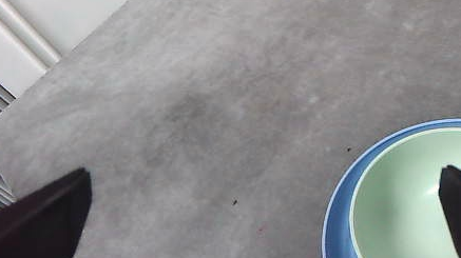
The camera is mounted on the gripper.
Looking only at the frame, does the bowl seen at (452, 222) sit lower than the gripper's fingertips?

Yes

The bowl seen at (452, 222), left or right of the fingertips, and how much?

Right 4.4 cm

